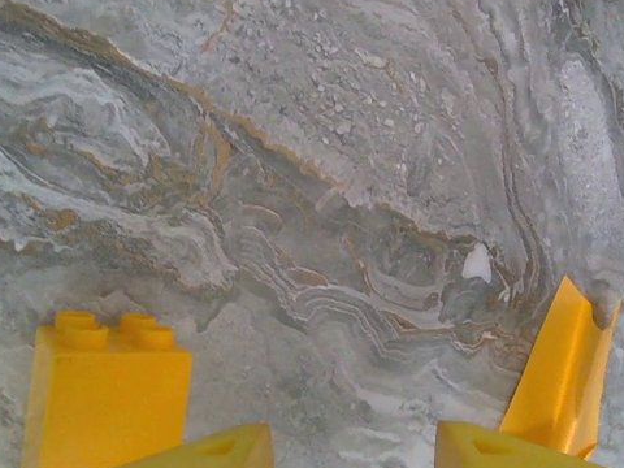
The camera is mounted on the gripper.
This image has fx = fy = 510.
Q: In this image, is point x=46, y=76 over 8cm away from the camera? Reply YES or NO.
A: YES.
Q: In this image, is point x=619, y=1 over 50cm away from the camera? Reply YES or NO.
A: NO.
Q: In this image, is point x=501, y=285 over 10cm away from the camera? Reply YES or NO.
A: YES.
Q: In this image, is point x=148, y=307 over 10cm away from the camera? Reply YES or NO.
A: YES.
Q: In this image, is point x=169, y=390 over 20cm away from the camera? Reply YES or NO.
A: NO.
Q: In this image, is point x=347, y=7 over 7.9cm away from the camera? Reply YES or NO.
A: YES.
